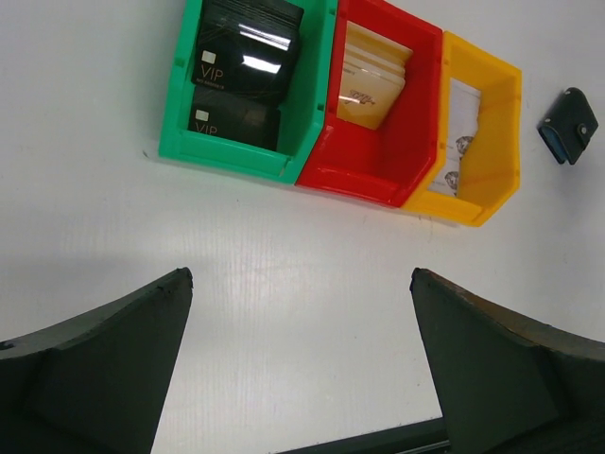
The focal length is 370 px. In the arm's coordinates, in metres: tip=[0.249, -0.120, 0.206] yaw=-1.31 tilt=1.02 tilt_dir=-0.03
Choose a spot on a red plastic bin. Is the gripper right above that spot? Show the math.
Red plastic bin: at (354, 184)
Spot straight below the gripper: (209, 267)
Error right in the image ≈ 0.127 m
Error up in the image ≈ 0.078 m
Image right, in the arm's axes = (cos(yaw), sin(yaw)) = (cos(-1.31), sin(-1.31)) = (0.258, -0.966)
Image up, in the arm's axes = (-sin(yaw), cos(yaw)) = (0.966, 0.258)
Move = error right × image right + error up × image up = 0.127 × (0.258, -0.966) + 0.078 × (0.966, 0.258) = (0.108, -0.103) m
Target = tip + move = (0.249, -0.120) + (0.108, -0.103) = (0.357, -0.223) m
Distance to move = √(0.108² + (-0.103)²) = 0.149 m
Lined up (within 0.02 m)? 0.149 ≥ 0.02, so no
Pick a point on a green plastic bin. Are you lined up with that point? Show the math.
Green plastic bin: at (227, 156)
Spot straight below the gripper: (209, 267)
Error right in the image ≈ 0.006 m
Error up in the image ≈ 0.092 m
Image right, in the arm's axes = (cos(yaw), sin(yaw)) = (cos(-1.31), sin(-1.31)) = (0.258, -0.966)
Image up, in the arm's axes = (-sin(yaw), cos(yaw)) = (0.966, 0.258)
Move = error right × image right + error up × image up = 0.006 × (0.258, -0.966) + 0.092 × (0.966, 0.258) = (0.090, 0.018) m
Target = tip + move = (0.249, -0.120) + (0.090, 0.018) = (0.339, -0.102) m
Distance to move = √(0.090² + 0.018²) = 0.092 m
Lined up (within 0.02 m)? 0.092 ≥ 0.02, so no
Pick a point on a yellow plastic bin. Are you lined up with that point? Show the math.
Yellow plastic bin: at (463, 203)
Spot straight below the gripper: (209, 267)
Error right in the image ≈ 0.265 m
Error up in the image ≈ 0.067 m
Image right, in the arm's axes = (cos(yaw), sin(yaw)) = (cos(-1.31), sin(-1.31)) = (0.258, -0.966)
Image up, in the arm's axes = (-sin(yaw), cos(yaw)) = (0.966, 0.258)
Move = error right × image right + error up × image up = 0.265 × (0.258, -0.966) + 0.067 × (0.966, 0.258) = (0.133, -0.239) m
Target = tip + move = (0.249, -0.120) + (0.133, -0.239) = (0.382, -0.359) m
Distance to move = √(0.133² + (-0.239)²) = 0.274 m
Lined up (within 0.02 m)? 0.274 ≥ 0.02, so no
